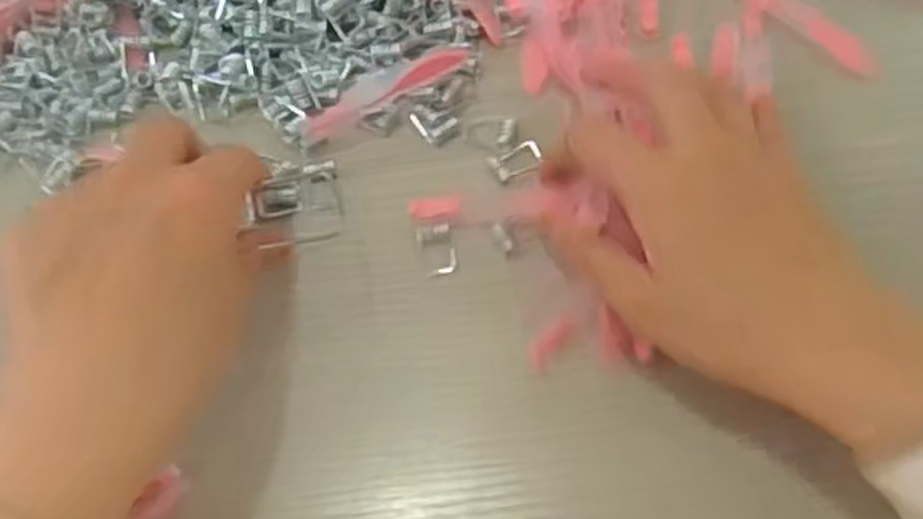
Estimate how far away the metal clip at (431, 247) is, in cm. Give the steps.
Edges: (433, 224), (441, 277)
Actual span ≈ 2.2 cm
Span in the image = √((441 − 433)² + (277 − 224)²) = 54 px
Focal length ≈ 900 px
Distance from the camera = focal length × actual span / span in the image = 900 × 2.2 / 54 = 36.7 cm
